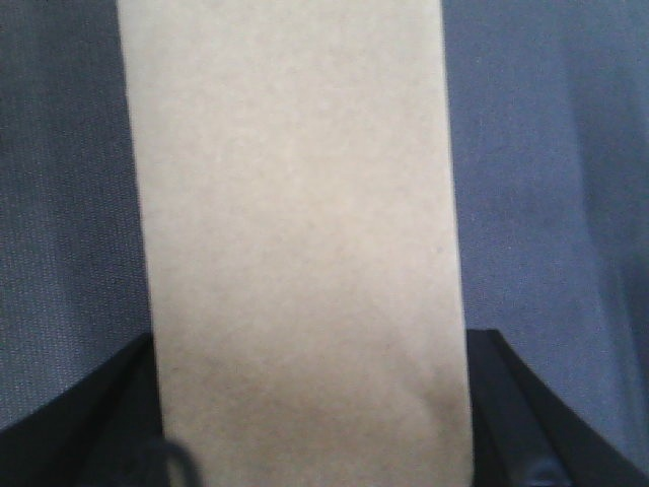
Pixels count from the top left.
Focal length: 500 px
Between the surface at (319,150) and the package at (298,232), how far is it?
0.014 meters.
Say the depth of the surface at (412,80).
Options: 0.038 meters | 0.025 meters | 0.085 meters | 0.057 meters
0.085 meters
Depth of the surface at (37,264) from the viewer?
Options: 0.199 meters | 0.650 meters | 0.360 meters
0.199 meters
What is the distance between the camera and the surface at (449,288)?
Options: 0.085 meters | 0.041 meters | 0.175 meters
0.085 meters
